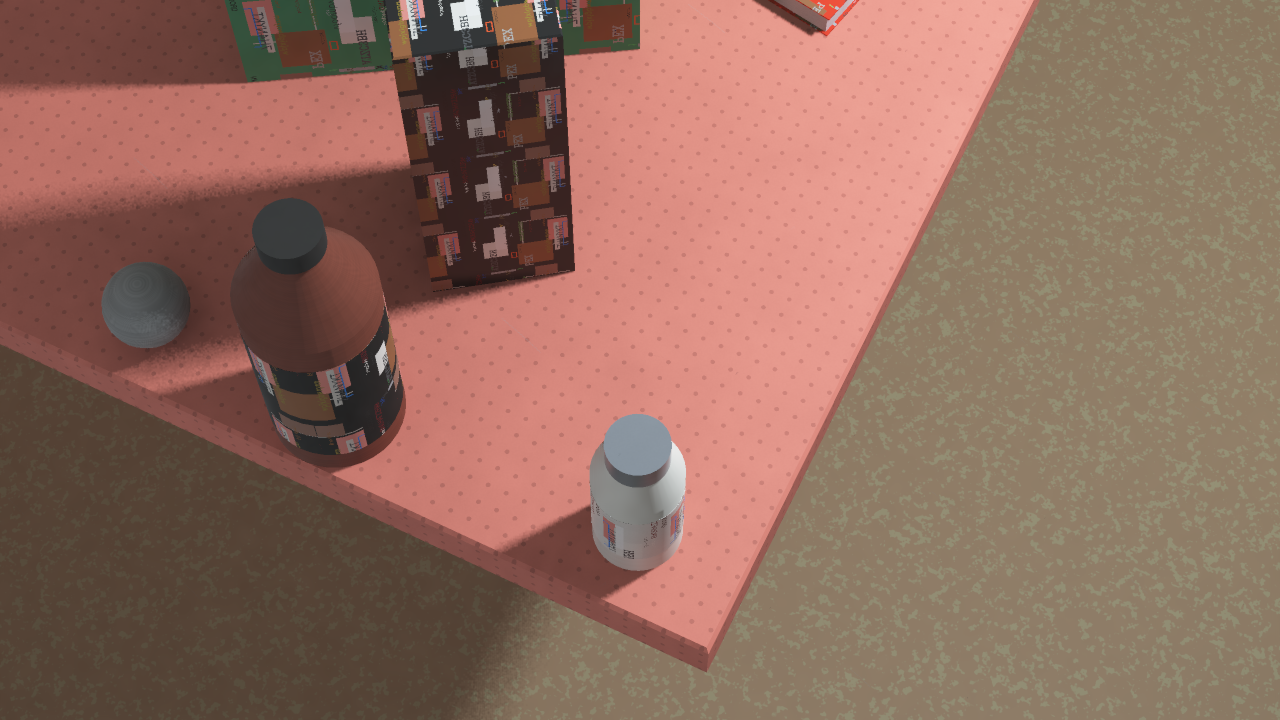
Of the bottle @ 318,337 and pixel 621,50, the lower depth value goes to the bottle @ 318,337.
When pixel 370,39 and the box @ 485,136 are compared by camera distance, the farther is pixel 370,39.
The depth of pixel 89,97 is 110.6 centimetres.
